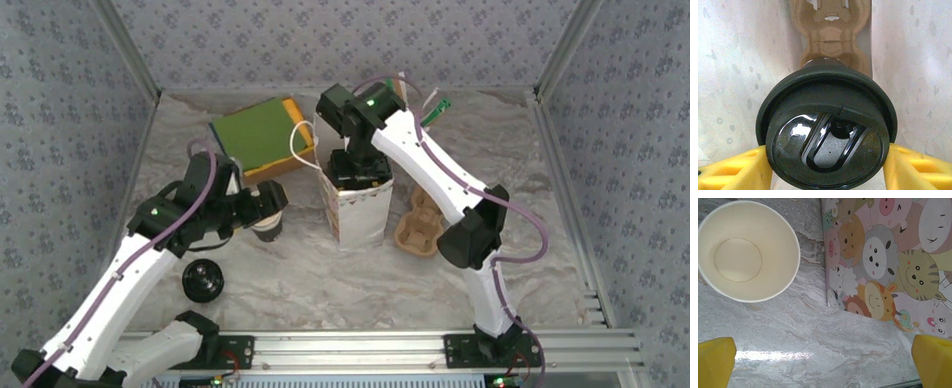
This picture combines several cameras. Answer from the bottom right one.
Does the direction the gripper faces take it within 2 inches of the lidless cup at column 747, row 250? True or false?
False
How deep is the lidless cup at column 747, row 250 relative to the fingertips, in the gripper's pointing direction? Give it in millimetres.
173
